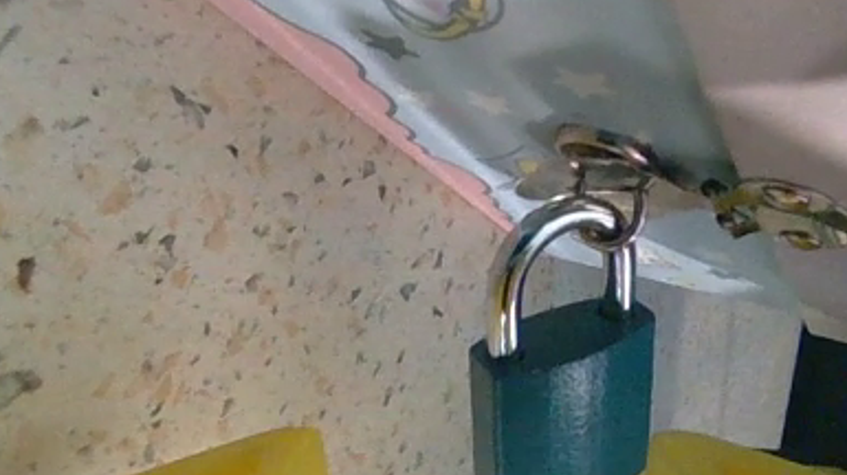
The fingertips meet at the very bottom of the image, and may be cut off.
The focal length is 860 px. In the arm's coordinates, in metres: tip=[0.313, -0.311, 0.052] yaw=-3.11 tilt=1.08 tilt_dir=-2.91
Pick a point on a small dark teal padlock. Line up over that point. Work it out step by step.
Small dark teal padlock: pixel (562, 403)
Going straight down, the gripper lands at: (216, 377)
Offset right in the picture ~ 0.014 m
Offset up in the picture ~ 0.002 m
Picture right, in the arm's axes = (cos(yaw), sin(yaw)) = (cos(-3.11), sin(-3.11)) = (-1.000, -0.032)
Picture up, in the arm's axes = (-sin(yaw), cos(yaw)) = (0.032, -1.000)
Move = offset right * picture right + offset up * picture up = 0.014 * (-1.000, -0.032) + 0.002 * (0.032, -1.000) = (-0.014, -0.002) m
New position = tip + move = (0.313, -0.311) + (-0.014, -0.002) = (0.299, -0.313) m
Length of the move = sqrt((-0.014)**2 + (-0.002)**2) = 0.014 m
Lined up to begin with (within 0.02 m)? 0.014 < 0.02, so yes
